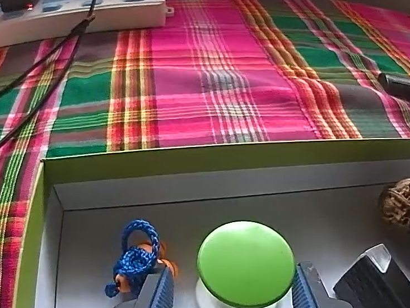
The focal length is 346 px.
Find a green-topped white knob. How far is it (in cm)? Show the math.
Pixel: (245, 266)
Opposite edges: (197, 277), (292, 280)
Apparent size = √((292 - 197)² + (280 - 277)²) = 95 px
Actual size ≈ 3.1 cm
Depth = focal length · actual size / apparent size = 346 · 3.1 / 95 = 11.3 cm
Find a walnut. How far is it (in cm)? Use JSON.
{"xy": [407, 207], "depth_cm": 14.6}
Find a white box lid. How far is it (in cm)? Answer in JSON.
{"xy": [256, 175], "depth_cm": 15.9}
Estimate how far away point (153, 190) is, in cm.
15.2
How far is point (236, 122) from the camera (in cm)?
20.8
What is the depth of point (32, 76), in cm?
23.1
